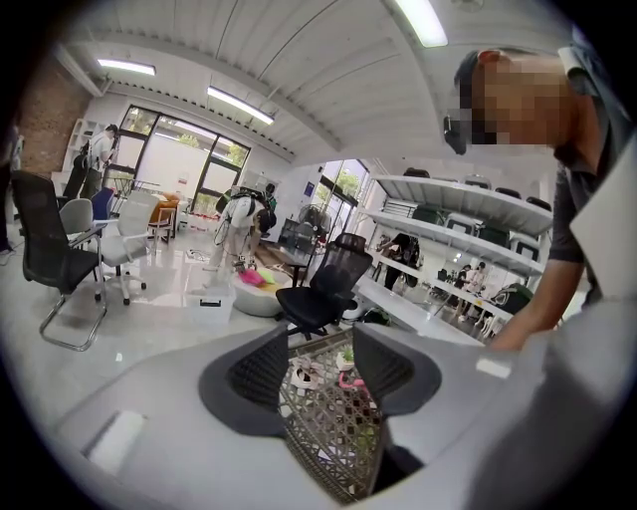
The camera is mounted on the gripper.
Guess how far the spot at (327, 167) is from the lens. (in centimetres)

514.9 centimetres.

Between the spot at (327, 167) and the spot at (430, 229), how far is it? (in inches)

199.6 inches.

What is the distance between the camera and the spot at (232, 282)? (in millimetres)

1388 millimetres.

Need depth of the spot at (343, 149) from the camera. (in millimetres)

2641 millimetres.

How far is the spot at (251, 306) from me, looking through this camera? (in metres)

1.376 metres.

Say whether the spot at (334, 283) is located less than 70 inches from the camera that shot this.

Yes.

